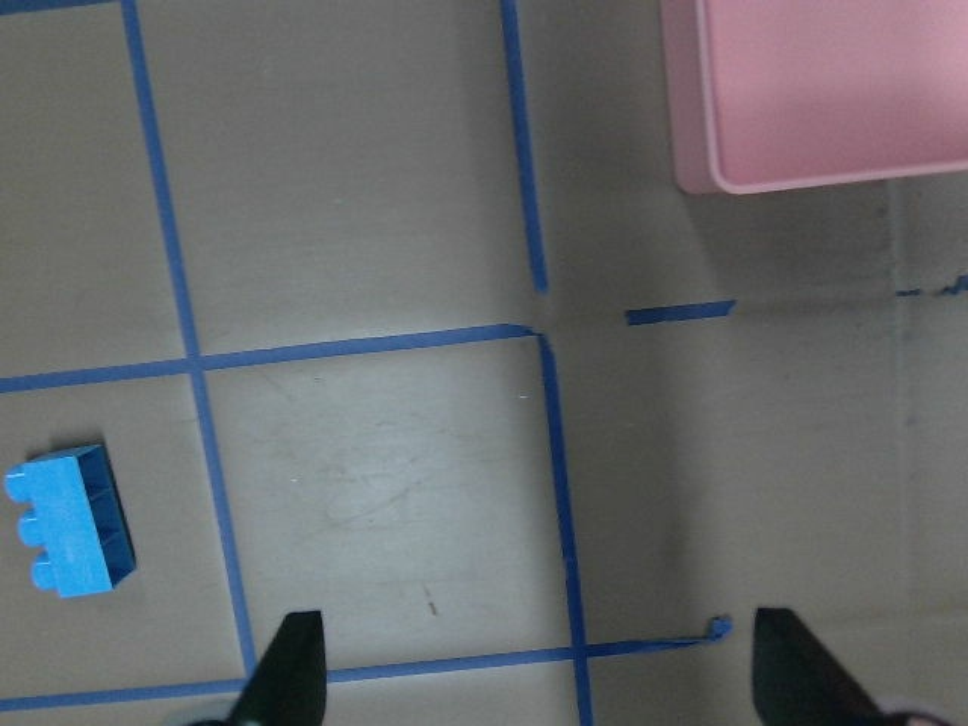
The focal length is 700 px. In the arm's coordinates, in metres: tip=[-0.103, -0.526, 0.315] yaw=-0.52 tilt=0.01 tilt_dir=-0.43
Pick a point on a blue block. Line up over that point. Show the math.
Blue block: pixel (70, 522)
Spot straight below the gripper: (506, 396)
Gap right in the picture ≈ -0.291 m
Gap up in the picture ≈ -0.076 m
Picture right, in the arm's axes = (cos(yaw), sin(yaw)) = (cos(-0.52), sin(-0.52)) = (0.868, -0.497)
Picture up, in the arm's axes = (-sin(yaw), cos(yaw)) = (0.497, 0.868)
Move = gap right × picture right + gap up × picture up = -0.291 × (0.868, -0.497) + (-0.076) × (0.497, 0.868) = (-0.290, 0.079) m
Target = tip + move = (-0.103, -0.526) + (-0.290, 0.079) = (-0.393, -0.447) m
Distance to move = √((-0.290)² + 0.079²) = 0.301 m
Lined up already (within 0.02 m)? 0.301 ≥ 0.02, so no
